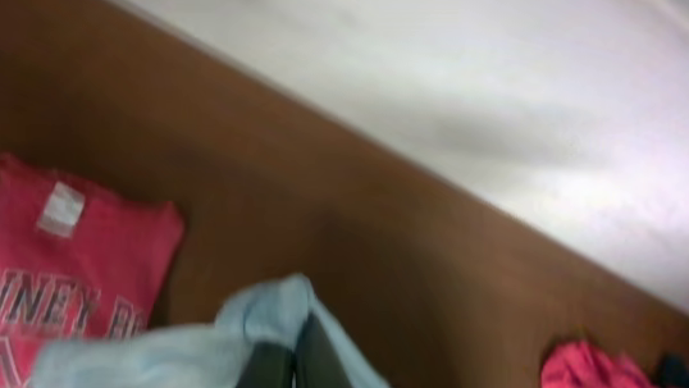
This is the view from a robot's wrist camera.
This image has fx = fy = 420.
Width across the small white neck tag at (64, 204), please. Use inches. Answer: 1.3 in.
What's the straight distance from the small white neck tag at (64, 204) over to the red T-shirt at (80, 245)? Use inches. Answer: 1.8 in.
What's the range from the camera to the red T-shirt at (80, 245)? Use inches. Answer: 16.2 in.
